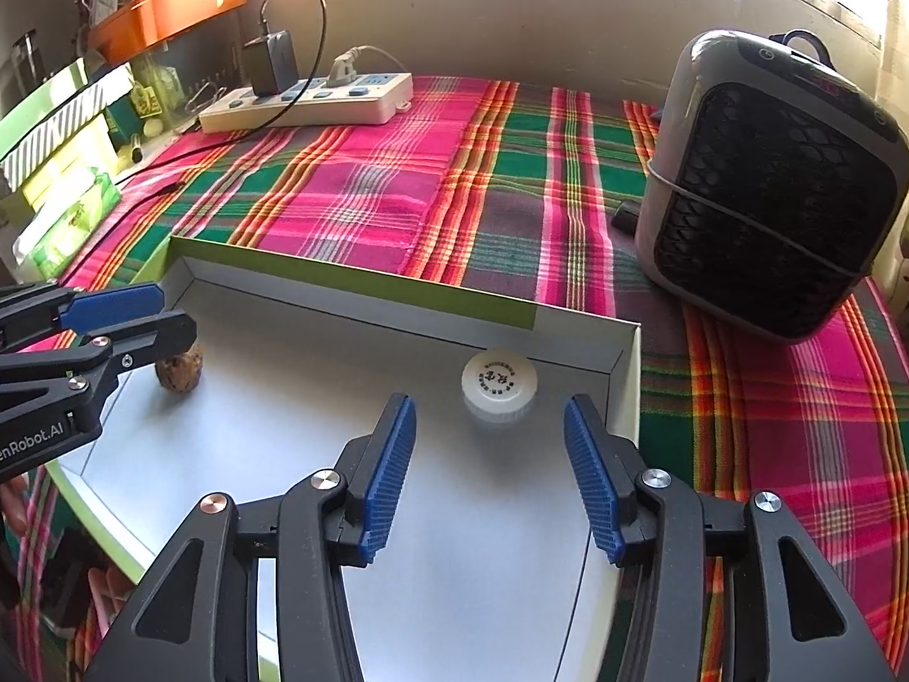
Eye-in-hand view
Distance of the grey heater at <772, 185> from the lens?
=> 11.7 cm.
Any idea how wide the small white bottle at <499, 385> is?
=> 2.6 cm.
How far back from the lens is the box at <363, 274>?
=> 14.7 cm.
